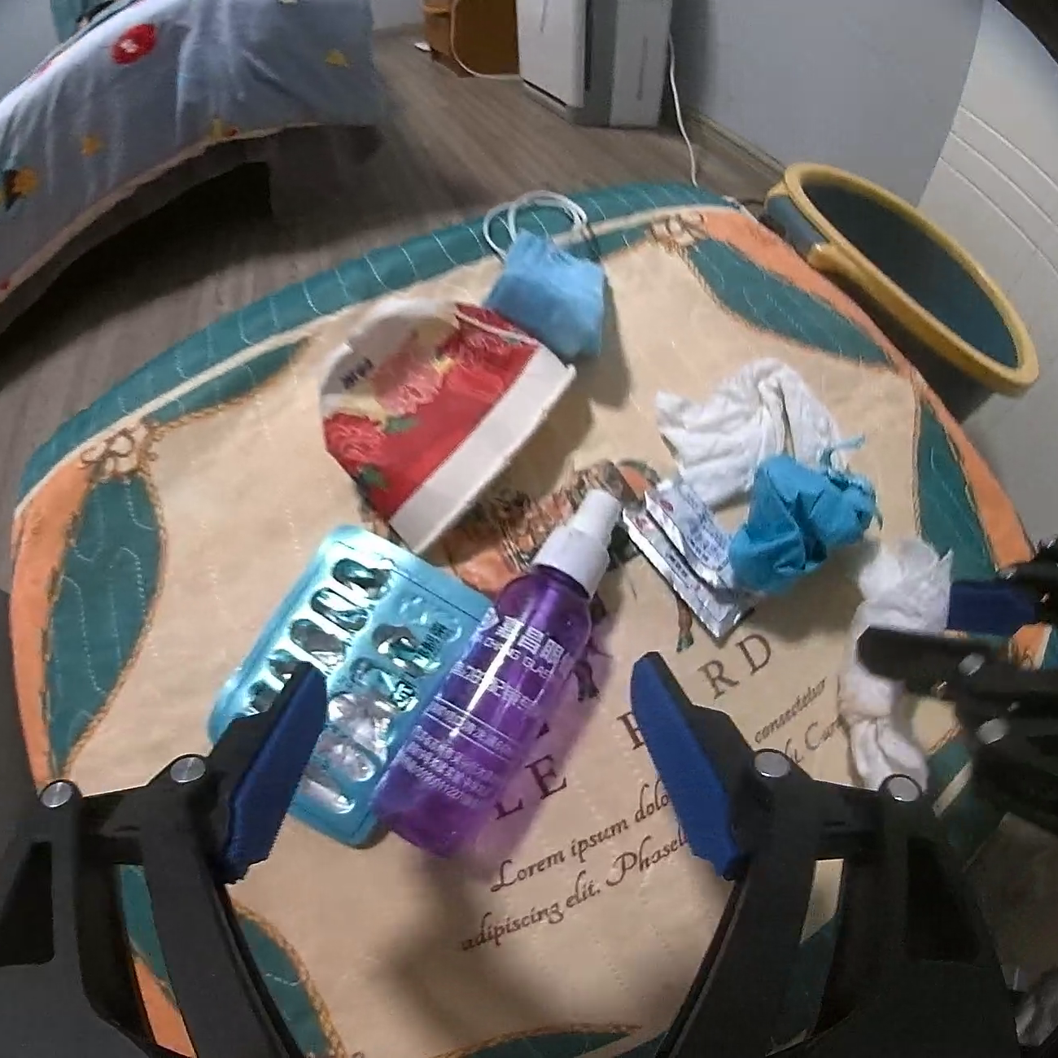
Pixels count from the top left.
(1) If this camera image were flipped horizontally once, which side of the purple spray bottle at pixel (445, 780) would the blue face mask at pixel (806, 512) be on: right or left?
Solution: left
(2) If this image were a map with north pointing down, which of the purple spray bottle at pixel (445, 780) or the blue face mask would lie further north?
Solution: the purple spray bottle
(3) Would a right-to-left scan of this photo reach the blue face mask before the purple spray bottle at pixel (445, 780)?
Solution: yes
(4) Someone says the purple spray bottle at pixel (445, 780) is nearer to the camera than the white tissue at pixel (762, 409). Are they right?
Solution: yes
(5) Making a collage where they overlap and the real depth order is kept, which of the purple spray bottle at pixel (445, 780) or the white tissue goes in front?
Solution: the purple spray bottle
